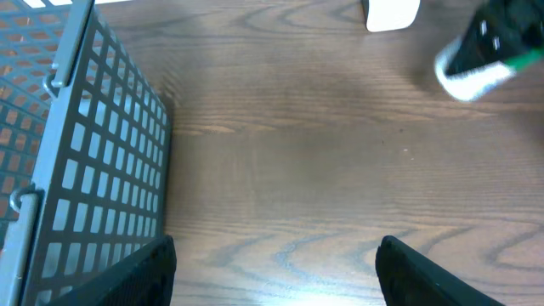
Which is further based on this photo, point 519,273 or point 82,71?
point 519,273

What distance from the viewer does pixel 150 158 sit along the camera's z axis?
399 mm

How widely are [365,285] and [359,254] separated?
0.04 m

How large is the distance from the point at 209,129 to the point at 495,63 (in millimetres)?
414

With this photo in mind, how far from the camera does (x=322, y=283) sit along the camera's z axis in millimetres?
409

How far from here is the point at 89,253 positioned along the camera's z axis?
258 mm

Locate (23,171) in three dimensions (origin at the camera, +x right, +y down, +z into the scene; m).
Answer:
(-0.400, 0.029, 0.436)

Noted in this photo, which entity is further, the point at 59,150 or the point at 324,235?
the point at 324,235

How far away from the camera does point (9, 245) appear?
0.603 ft

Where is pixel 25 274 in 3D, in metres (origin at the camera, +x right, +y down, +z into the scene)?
(-0.166, 0.081, 0.183)

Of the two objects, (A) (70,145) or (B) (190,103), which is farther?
(B) (190,103)

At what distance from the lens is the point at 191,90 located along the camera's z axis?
0.53 metres

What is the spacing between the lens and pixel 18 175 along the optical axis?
0.42 meters

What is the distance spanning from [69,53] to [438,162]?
1.643 feet

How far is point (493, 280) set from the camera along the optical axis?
1.282ft

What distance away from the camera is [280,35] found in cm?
55.2

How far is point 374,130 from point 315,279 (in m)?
0.26

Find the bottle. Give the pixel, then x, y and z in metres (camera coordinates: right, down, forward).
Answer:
(467,78), at (0.229, -0.089, 0.325)
